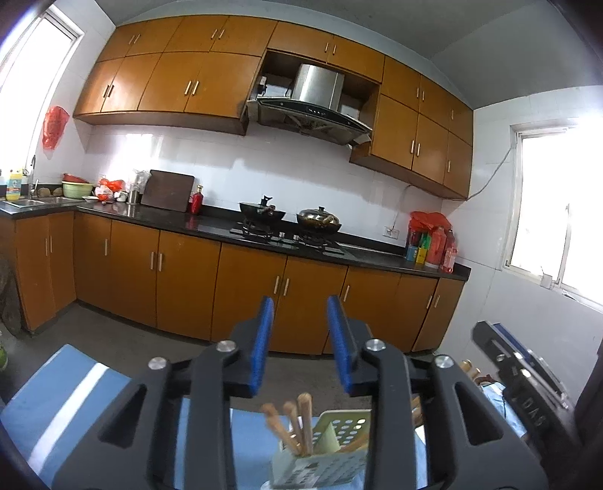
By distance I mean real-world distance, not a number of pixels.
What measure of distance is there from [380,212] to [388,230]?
18.4 centimetres

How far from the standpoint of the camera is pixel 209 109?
1222mm

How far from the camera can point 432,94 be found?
57.73 inches

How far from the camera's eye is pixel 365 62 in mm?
1329

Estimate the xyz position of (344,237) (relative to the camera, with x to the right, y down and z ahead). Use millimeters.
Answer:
(360, -72, 1913)

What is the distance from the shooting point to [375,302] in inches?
57.44

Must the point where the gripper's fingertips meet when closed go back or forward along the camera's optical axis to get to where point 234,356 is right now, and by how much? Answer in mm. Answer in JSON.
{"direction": "back", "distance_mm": 58}

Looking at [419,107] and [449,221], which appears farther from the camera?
[449,221]

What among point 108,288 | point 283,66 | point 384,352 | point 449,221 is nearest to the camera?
point 384,352

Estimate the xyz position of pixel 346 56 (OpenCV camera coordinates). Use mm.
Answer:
(346, -1446, 1298)

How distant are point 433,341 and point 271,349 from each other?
1392 mm

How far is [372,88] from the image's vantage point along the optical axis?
1.486 meters

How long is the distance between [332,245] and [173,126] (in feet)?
5.254

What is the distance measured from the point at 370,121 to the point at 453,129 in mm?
874

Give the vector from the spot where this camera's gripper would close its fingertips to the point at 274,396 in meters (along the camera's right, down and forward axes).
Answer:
(-0.141, 0.774, 0.925)

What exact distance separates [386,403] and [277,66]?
201.1 cm

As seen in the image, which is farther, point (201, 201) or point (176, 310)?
point (201, 201)

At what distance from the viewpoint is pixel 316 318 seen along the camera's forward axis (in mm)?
1407

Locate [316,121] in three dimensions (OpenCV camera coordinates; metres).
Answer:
(0.106, -0.844, 1.406)

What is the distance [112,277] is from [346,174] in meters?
1.921

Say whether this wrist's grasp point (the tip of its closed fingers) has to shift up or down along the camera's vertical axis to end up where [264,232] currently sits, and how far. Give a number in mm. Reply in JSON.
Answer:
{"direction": "up", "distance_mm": 123}

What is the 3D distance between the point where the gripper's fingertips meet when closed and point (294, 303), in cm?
126.5

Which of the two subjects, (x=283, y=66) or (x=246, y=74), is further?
(x=283, y=66)

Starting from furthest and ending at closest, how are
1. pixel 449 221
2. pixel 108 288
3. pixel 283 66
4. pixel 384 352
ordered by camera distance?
pixel 449 221
pixel 283 66
pixel 108 288
pixel 384 352

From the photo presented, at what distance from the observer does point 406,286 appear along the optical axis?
148.2 cm

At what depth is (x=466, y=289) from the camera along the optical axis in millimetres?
1583

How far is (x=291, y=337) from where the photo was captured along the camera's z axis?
1.409m
